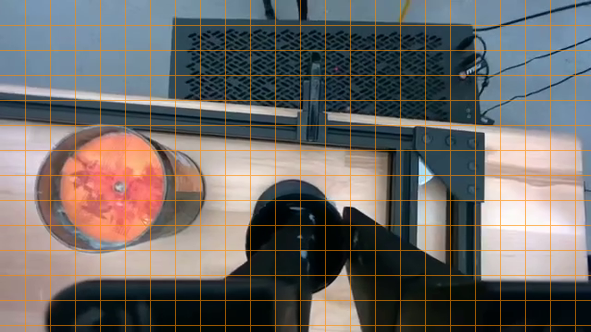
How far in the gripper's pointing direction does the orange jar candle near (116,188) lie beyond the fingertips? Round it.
2 inches
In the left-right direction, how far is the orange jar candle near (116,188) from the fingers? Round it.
left 4 inches
